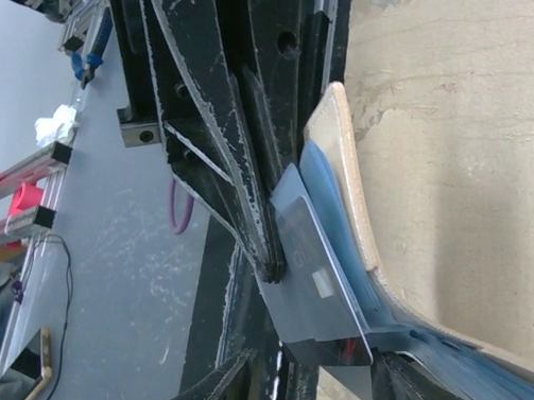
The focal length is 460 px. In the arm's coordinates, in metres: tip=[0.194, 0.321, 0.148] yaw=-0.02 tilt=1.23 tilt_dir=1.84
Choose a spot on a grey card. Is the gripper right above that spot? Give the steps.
Grey card: at (313, 276)
Where the gripper would land: (325, 344)
Offset right in the image ~ 0.004 m
Offset up in the image ~ 0.020 m
Image right, in the arm's axes = (cos(yaw), sin(yaw)) = (cos(-0.02), sin(-0.02)) = (1.000, -0.020)
Image up, in the arm's axes = (-sin(yaw), cos(yaw)) = (0.020, 1.000)
Move = offset right * image right + offset up * image up = 0.004 * (1.000, -0.020) + 0.020 * (0.020, 1.000) = (0.004, 0.020) m
Goal = tip + move = (0.194, 0.321) + (0.004, 0.020) = (0.198, 0.341) m
Distance to move = sqrt(0.004**2 + 0.020**2) = 0.02040 m
Lined up (within 0.02 m)? 0.02040 >= 0.02, so no
